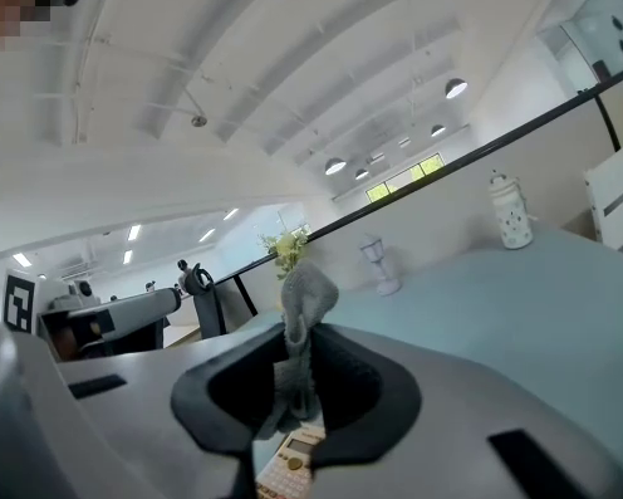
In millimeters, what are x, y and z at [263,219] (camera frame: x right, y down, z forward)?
(-1408, -862, 5310)

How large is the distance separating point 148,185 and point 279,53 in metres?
2.788

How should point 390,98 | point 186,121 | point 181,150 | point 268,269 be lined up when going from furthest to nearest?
1. point 390,98
2. point 181,150
3. point 186,121
4. point 268,269

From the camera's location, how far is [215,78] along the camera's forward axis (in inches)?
73.07

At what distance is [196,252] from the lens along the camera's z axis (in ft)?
16.726

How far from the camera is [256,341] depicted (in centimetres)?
8.4

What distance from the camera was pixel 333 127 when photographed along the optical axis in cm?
453.4

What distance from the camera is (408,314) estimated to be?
389 millimetres

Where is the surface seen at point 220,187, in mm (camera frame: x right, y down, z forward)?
(-1627, -1073, 3026)

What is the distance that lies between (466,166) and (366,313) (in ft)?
1.677

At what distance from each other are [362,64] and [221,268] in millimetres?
6372

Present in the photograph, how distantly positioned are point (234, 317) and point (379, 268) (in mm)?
981

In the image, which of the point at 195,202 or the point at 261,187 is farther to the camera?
the point at 261,187

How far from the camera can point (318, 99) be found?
3.423 meters

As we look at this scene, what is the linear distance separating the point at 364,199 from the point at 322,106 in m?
3.087

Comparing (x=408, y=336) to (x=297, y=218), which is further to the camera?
(x=297, y=218)

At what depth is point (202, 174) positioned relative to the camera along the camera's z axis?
277.1 cm

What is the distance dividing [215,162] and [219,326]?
324.9cm

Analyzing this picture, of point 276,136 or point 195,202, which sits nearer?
point 195,202

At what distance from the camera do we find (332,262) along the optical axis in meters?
0.719

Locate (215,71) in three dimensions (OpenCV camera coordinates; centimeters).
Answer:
(-132.5, -242.1, 173.7)

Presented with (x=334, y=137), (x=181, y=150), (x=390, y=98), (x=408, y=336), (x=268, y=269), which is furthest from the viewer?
(x=334, y=137)

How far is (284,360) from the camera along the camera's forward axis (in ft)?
0.326
